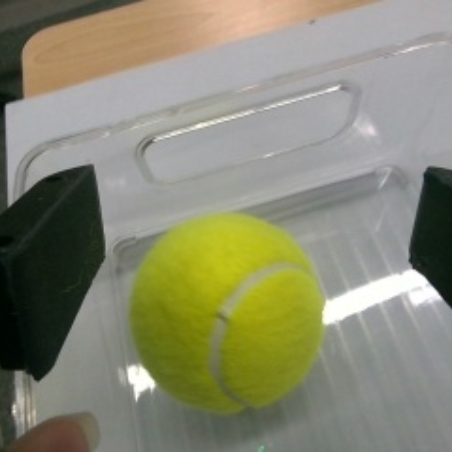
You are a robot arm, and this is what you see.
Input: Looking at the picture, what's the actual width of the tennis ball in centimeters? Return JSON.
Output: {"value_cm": 5.8}
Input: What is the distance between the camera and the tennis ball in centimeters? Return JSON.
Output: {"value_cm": 11.1}
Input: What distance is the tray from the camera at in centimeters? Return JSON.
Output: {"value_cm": 21.3}
